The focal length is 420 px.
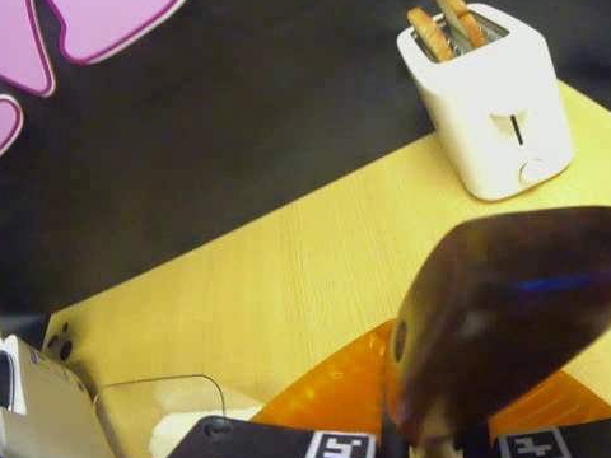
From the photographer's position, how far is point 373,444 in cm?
7.8

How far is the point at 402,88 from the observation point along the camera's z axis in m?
0.487

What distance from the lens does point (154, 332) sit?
1.882 ft

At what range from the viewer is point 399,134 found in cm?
54.4

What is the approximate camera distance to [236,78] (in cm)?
42.7

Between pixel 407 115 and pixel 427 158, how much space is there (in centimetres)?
7.5

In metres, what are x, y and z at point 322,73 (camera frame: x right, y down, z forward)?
(0.014, -0.204, 0.447)

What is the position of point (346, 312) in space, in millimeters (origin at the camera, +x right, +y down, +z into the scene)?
(39, 99, 419)

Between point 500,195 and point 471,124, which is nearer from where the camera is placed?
point 471,124

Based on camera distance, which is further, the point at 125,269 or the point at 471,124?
the point at 125,269

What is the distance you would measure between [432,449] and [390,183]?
46.0cm

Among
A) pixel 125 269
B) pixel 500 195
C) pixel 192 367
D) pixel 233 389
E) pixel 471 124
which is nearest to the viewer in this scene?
pixel 471 124

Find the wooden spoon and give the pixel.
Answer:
(518, 304)

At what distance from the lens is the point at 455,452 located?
8.4 centimetres

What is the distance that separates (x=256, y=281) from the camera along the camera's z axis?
531mm

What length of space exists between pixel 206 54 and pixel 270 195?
0.833ft

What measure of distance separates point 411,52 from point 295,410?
16.07 inches

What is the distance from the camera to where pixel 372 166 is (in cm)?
56.6
